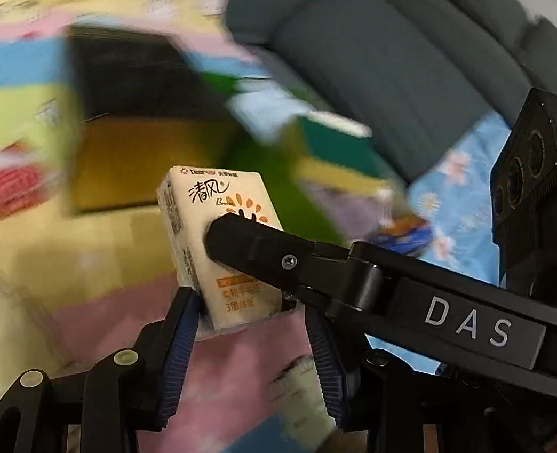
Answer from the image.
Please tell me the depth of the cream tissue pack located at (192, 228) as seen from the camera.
12.3 centimeters.
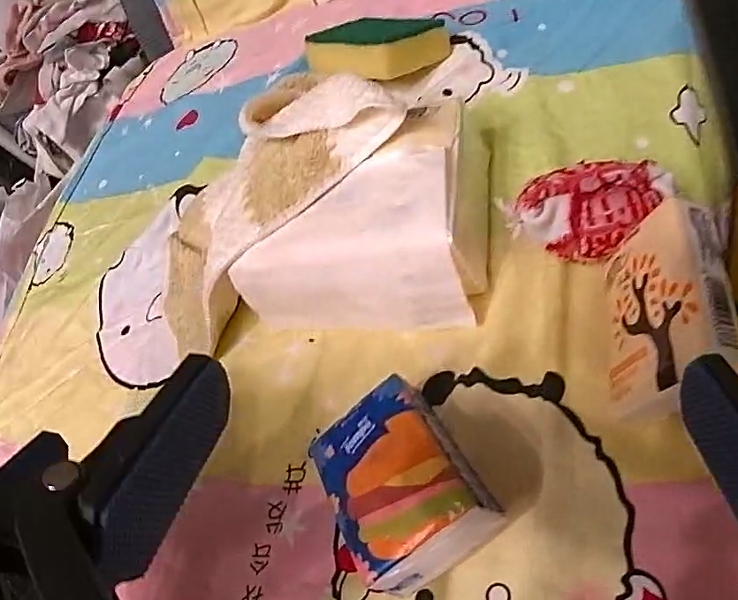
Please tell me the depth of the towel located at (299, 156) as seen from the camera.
26.1 centimeters.
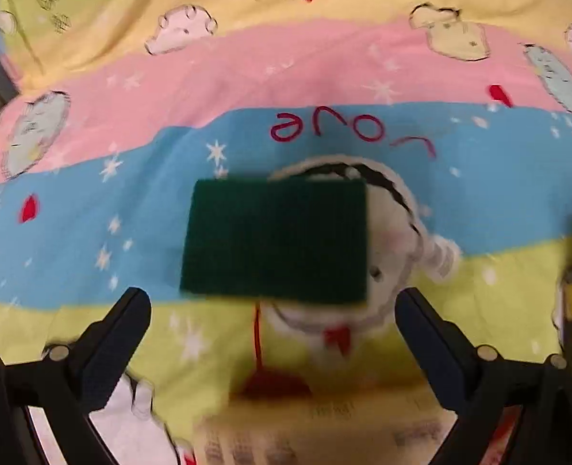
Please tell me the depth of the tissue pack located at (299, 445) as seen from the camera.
9.1 centimeters.
